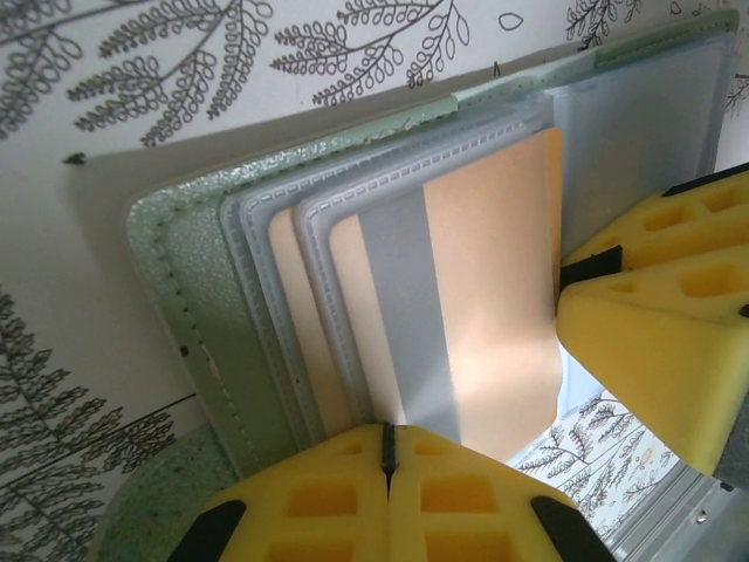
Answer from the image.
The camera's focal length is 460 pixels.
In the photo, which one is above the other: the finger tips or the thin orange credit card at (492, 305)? The thin orange credit card at (492, 305)
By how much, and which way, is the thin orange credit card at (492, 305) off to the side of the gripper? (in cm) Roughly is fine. Right by 2 cm
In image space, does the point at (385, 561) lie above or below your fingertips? Below
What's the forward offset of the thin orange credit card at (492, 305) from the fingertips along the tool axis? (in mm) About 17 mm
